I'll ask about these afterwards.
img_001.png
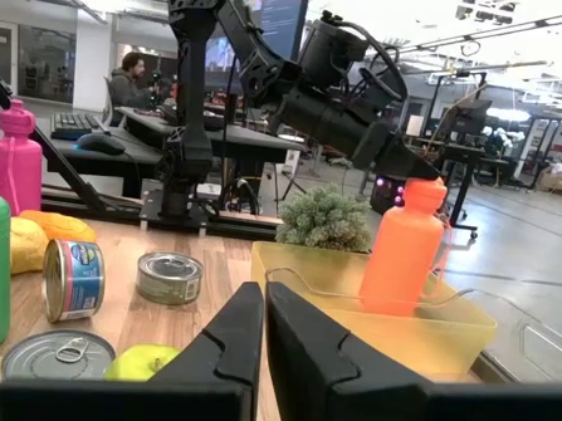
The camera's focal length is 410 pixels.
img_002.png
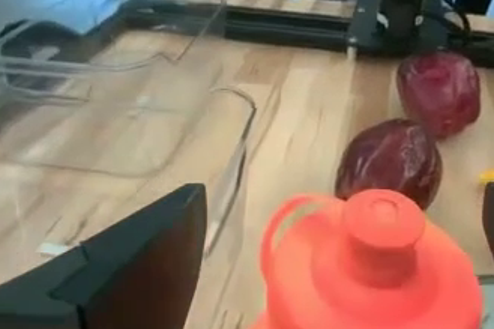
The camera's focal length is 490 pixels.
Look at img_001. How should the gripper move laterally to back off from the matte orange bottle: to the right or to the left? left
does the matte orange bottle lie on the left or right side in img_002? right
